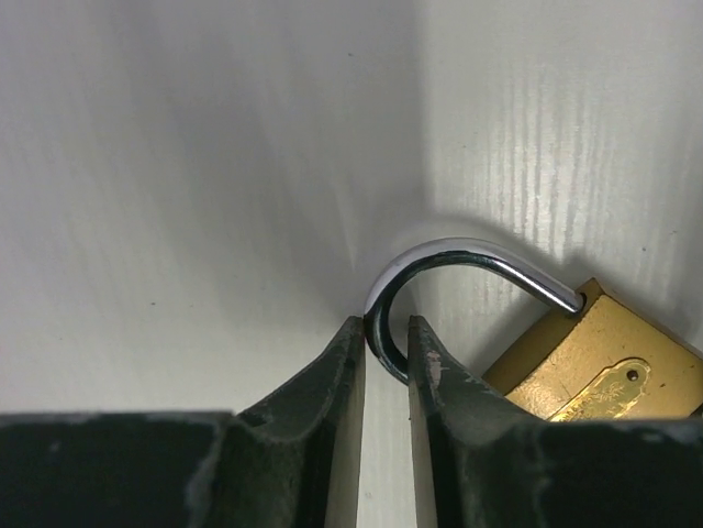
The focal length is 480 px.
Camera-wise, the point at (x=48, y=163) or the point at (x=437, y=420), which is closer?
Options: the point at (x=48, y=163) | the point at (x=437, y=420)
the point at (x=437, y=420)
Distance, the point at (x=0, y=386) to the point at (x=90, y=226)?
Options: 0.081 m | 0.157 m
0.081 m
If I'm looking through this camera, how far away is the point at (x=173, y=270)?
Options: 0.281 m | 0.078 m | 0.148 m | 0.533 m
0.148 m
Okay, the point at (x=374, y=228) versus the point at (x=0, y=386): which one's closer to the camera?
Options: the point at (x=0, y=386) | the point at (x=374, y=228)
the point at (x=374, y=228)
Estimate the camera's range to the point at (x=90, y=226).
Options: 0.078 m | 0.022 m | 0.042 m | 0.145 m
0.145 m
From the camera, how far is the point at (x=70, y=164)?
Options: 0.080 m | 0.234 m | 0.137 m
0.137 m
